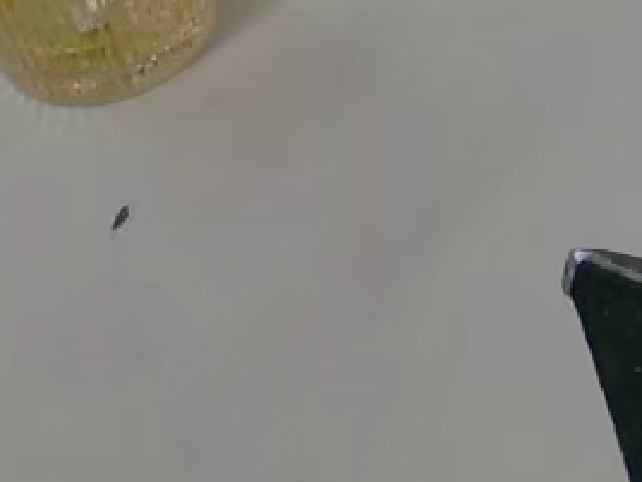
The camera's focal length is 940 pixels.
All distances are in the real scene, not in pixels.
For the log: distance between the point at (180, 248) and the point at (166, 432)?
approximately 4.7 centimetres
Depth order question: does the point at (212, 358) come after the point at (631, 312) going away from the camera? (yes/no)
yes
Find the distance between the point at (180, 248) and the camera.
approximately 22.4 centimetres
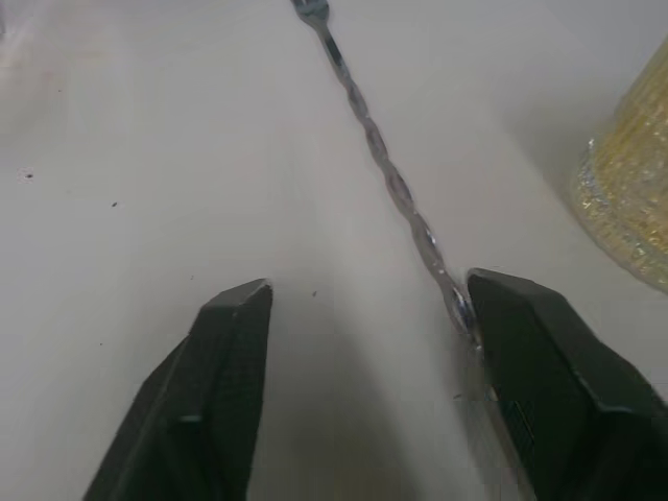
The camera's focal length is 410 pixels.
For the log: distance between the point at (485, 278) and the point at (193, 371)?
approximately 5.8 centimetres
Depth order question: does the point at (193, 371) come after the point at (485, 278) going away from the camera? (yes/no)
no
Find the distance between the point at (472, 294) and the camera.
approximately 8.8 centimetres
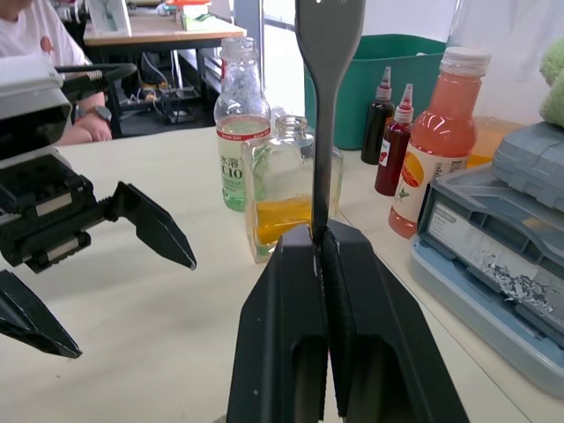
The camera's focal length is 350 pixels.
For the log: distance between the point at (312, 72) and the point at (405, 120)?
approximately 36.6 centimetres
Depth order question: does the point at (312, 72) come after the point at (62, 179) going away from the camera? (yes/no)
no
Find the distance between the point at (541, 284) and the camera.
approximately 24.8 centimetres
